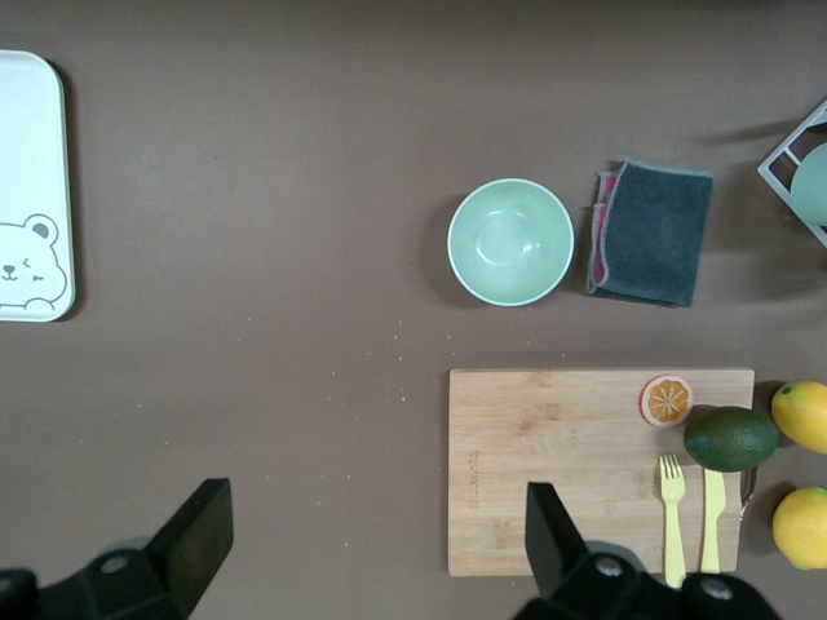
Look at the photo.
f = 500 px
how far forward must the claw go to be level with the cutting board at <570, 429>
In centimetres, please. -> 36.3 centimetres ahead.
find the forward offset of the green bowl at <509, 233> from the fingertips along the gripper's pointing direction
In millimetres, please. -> 358 millimetres.
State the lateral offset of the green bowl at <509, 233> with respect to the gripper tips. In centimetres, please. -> I'd say 10.9 centimetres to the right.
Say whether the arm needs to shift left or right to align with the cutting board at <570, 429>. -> Right, as far as I can tell.
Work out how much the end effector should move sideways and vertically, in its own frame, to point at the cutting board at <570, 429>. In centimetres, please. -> Go 18.0 centimetres to the right and 11.0 centimetres down.
